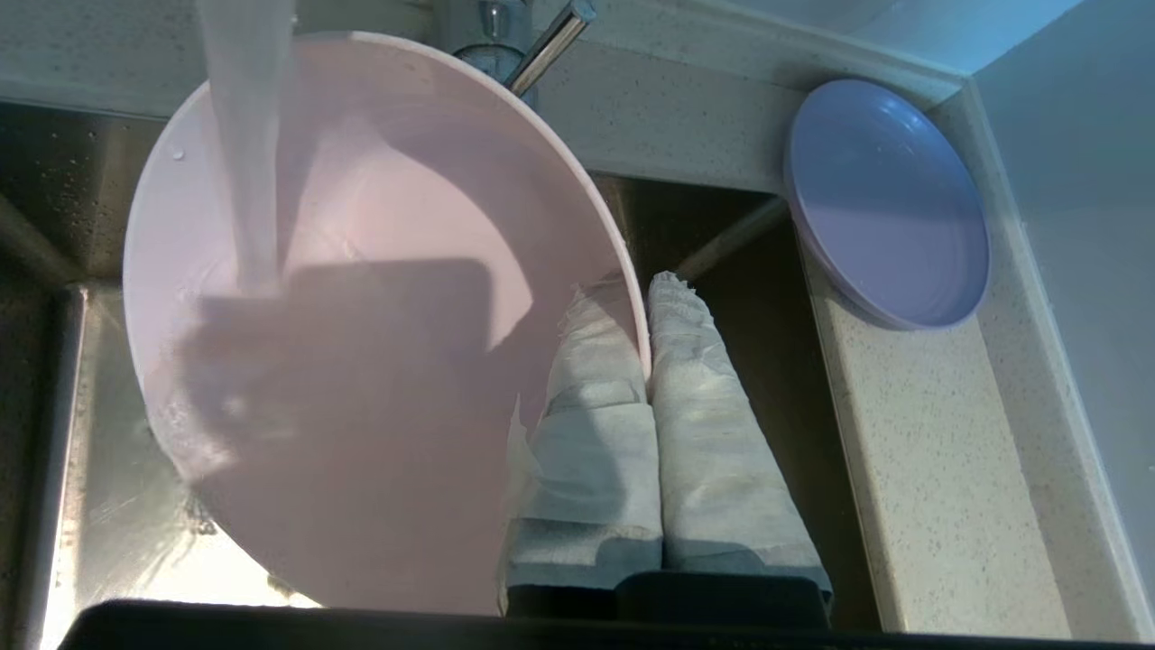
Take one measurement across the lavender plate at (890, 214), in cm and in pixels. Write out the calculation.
Physical span: about 20.6 cm
Edge pixels: (809, 95), (964, 321)
Span in the image = sqrt((964 - 809)^2 + (321 - 95)^2) = 274 px
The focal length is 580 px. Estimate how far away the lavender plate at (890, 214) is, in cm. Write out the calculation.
Depth = focal length * physical span / span in the image = 580 * 20.6 / 274 = 43.6 cm
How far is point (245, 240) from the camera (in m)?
0.137
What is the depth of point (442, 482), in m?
0.153
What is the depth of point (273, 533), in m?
0.135
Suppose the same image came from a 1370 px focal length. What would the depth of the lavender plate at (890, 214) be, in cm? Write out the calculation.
Depth = focal length * physical span / span in the image = 1370 * 20.6 / 274 = 103.0 cm
